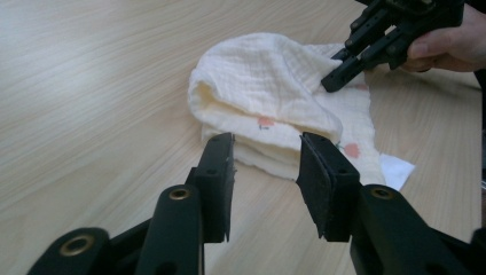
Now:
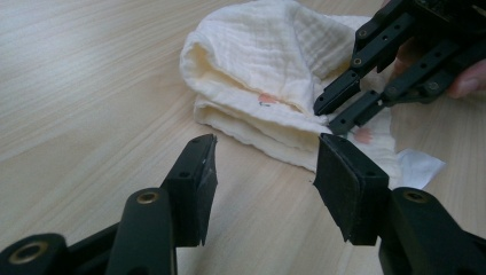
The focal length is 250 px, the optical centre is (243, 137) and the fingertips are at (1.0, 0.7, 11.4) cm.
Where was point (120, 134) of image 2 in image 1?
[140, 162]
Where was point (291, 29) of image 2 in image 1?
[281, 57]
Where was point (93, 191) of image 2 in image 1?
[118, 214]
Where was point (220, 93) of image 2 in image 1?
[224, 122]
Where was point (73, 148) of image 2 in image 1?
[100, 175]
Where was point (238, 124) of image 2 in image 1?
[242, 148]
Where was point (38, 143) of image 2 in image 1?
[70, 171]
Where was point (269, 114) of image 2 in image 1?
[269, 136]
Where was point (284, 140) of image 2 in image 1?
[283, 159]
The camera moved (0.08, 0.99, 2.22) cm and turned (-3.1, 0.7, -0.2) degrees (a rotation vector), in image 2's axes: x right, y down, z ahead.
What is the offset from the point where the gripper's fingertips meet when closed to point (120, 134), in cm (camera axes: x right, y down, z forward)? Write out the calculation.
Same point in image 1: (140, 162)
Lens distortion: small
Without the rotation = (140, 162) rotated by (3.1, -0.7, 0.2) degrees = (137, 148)
Disparity in x = 137 - 120 = 17 px
Pixels from centre = 137 - 243 = -106 px
Depth = (focal length * move right - pixels from centre * move ahead) / disparity = (250 * 0.08 - (-106) * 2.22) / 17 = (20 - (-235.32)) / 17 = 255.32 / 17 = 15.0 cm
Right of the camera = (x - centre x) * depth / focal length = (120 - 243) * 15.0 / 250 = -7.4 cm
Down from the camera = (y - centre y) * depth / focal length = (134 - 137) * 15.0 / 250 = -0.2 cm
Offset = (right, down, depth) - fingertips = (-7.4, -0.2, 15.0) - (1.0, 0.7, 11.4) = (-8.4, -0.9, 3.6) cm
Between the fingers? no
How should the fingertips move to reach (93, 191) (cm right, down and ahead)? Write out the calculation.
Same point in image 1: (118, 214)
Lens distortion: small
Without the rotation = (118, 214) rotated by (3.1, -0.7, 0.2) degrees = (116, 199)
Disparity in x = 116 - 93 = 23 px
Pixels from centre = 116 - 243 = -127 px
Depth = (focal length * move right - pixels from centre * move ahead) / disparity = (250 * 0.08 - (-127) * 2.22) / 23 = (20 - (-281.94)) / 23 = 301.94 / 23 = 13.1 cm
Right of the camera = (x - centre x) * depth / focal length = (93 - 243) * 13.1 / 250 = -7.9 cm
Down from the camera = (y - centre y) * depth / focal length = (191 - 137) * 13.1 / 250 = 2.8 cm
Offset = (right, down, depth) - fingertips = (-7.9, 2.8, 13.1) - (1.0, 0.7, 11.4) = (-8.9, 2.1, 1.7) cm
Between the fingers? no
